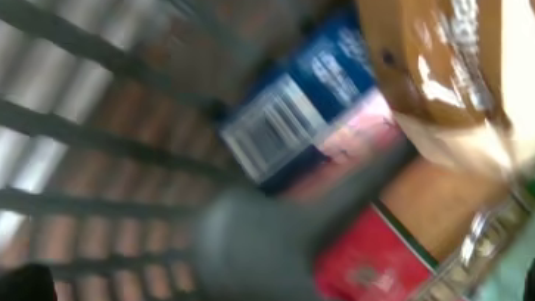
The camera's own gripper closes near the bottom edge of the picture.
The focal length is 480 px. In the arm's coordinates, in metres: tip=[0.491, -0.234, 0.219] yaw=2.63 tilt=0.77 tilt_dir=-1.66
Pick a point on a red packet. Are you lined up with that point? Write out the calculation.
Red packet: at (385, 263)
Spot straight below the gripper: (381, 260)
Offset right in the image ≈ 0.001 m
Offset up in the image ≈ -0.002 m
Image right, in the arm's axes = (cos(yaw), sin(yaw)) = (cos(2.63), sin(2.63)) = (-0.872, 0.490)
Image up, in the arm's axes = (-sin(yaw), cos(yaw)) = (-0.490, -0.872)
Move = offset right × image right + offset up × image up = 0.001 × (-0.872, 0.490) + (-0.002) × (-0.490, -0.872) = (0.000, 0.002) m
New position = tip + move = (0.491, -0.234) + (0.000, 0.002) = (0.491, -0.232) m
Distance to move = √(0.000² + 0.002²) = 0.002 m
Lined up (within 0.02 m)? 0.002 < 0.02, so yes
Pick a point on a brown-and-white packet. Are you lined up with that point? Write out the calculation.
Brown-and-white packet: at (459, 33)
Spot straight below the gripper: (381, 260)
Offset right in the image ≈ 0.042 m
Offset up in the image ≈ 0.088 m
Image right, in the arm's axes = (cos(yaw), sin(yaw)) = (cos(2.63), sin(2.63)) = (-0.872, 0.490)
Image up, in the arm's axes = (-sin(yaw), cos(yaw)) = (-0.490, -0.872)
Move = offset right × image right + offset up × image up = 0.042 × (-0.872, 0.490) + 0.088 × (-0.490, -0.872) = (-0.080, -0.056) m
New position = tip + move = (0.491, -0.234) + (-0.080, -0.056) = (0.411, -0.290) m
Distance to move = √((-0.080)² + (-0.056)²) = 0.098 m
Lined up (within 0.02 m)? 0.098 ≥ 0.02, so no
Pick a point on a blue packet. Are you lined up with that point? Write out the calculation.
Blue packet: at (301, 99)
Spot straight below the gripper: (381, 260)
Offset right in the image ≈ -0.031 m
Offset up in the image ≈ 0.076 m
Image right, in the arm's axes = (cos(yaw), sin(yaw)) = (cos(2.63), sin(2.63)) = (-0.872, 0.490)
Image up, in the arm's axes = (-sin(yaw), cos(yaw)) = (-0.490, -0.872)
Move = offset right × image right + offset up × image up = -0.031 × (-0.872, 0.490) + 0.076 × (-0.490, -0.872) = (-0.010, -0.081) m
New position = tip + move = (0.491, -0.234) + (-0.010, -0.081) = (0.481, -0.315) m
Distance to move = √((-0.010)² + (-0.081)²) = 0.082 m
Lined up (within 0.02 m)? 0.082 ≥ 0.02, so no
